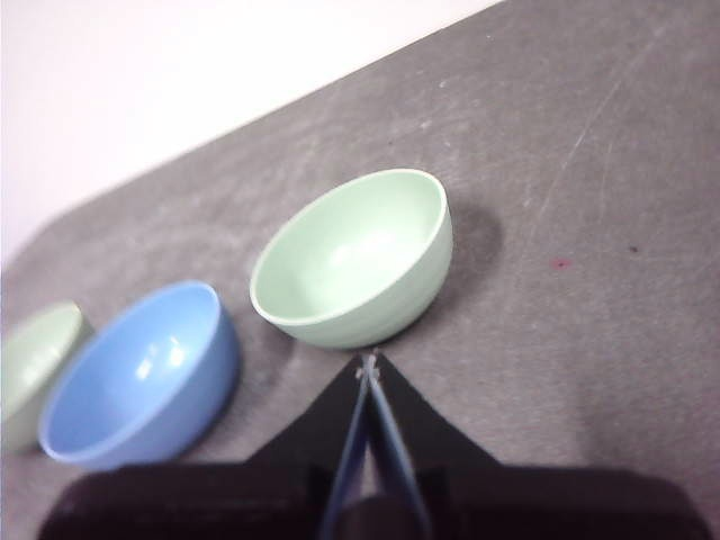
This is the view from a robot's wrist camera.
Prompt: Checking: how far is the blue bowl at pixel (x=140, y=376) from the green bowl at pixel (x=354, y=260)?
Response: 7.3 in

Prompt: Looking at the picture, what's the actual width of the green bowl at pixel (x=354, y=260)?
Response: 4.7 in

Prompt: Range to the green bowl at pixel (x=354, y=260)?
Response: 14.9 in

